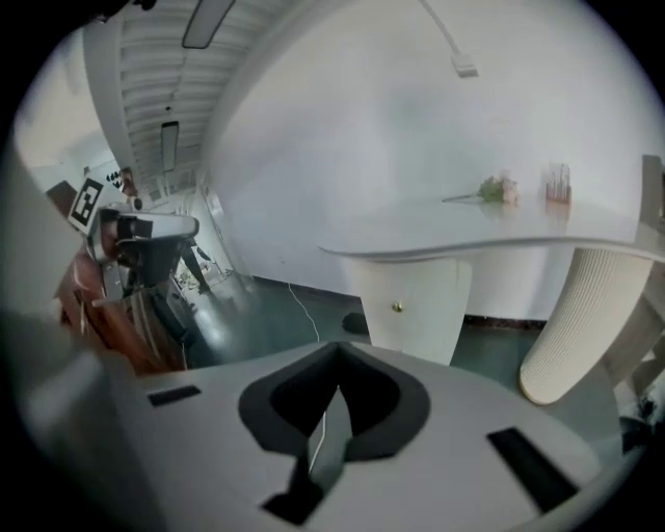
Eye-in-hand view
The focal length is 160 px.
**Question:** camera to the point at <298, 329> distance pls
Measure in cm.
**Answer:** 123.6

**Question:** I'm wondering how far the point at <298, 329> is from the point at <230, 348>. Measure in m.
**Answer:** 0.723

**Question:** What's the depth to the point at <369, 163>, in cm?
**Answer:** 74.7

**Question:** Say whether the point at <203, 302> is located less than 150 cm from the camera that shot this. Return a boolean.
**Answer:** False

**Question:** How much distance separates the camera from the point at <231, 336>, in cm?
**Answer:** 134.0

